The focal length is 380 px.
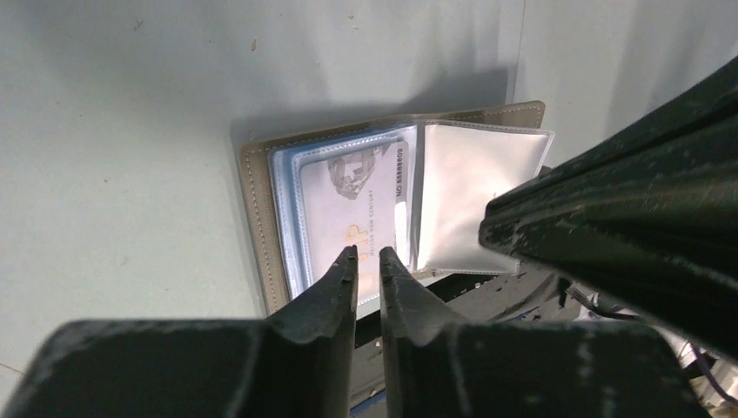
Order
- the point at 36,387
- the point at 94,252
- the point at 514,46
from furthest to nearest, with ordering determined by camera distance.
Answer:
1. the point at 514,46
2. the point at 94,252
3. the point at 36,387

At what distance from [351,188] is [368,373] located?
0.146 meters

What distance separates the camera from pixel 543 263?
0.391 ft

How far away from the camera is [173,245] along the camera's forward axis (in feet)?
0.500

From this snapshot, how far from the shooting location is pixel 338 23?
14.5 centimetres

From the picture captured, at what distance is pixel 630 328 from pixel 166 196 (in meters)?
0.150

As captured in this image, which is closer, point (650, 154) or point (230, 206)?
point (650, 154)

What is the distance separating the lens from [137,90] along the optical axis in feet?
0.405

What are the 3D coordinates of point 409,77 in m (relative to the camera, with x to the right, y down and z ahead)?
(0.017, -0.060, 0.171)

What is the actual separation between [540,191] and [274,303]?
13.5 centimetres

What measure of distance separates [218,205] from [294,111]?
5.0cm

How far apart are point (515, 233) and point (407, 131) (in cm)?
7.7

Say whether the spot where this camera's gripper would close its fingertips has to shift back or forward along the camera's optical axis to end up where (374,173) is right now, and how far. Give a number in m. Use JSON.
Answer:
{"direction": "forward", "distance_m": 0.023}

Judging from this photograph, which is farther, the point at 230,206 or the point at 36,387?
the point at 230,206

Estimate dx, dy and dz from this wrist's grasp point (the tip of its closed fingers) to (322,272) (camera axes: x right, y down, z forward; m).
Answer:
(-0.022, 0.011, 0.034)

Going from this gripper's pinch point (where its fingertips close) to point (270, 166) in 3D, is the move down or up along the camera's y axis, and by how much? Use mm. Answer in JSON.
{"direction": "up", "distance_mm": 37}

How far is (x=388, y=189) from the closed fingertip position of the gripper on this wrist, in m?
0.044

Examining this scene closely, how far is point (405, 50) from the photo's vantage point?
164mm

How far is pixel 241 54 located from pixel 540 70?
0.527ft

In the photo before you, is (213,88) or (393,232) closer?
(213,88)

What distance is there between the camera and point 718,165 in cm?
7.4

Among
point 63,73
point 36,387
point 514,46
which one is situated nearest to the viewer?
point 36,387

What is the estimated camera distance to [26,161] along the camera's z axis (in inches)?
4.64

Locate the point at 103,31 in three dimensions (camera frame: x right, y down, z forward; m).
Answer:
(-0.082, -0.054, 0.113)

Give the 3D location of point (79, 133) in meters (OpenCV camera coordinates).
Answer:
(-0.096, -0.025, 0.121)

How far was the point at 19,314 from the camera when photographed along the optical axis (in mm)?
136

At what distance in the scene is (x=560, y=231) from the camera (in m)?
0.108
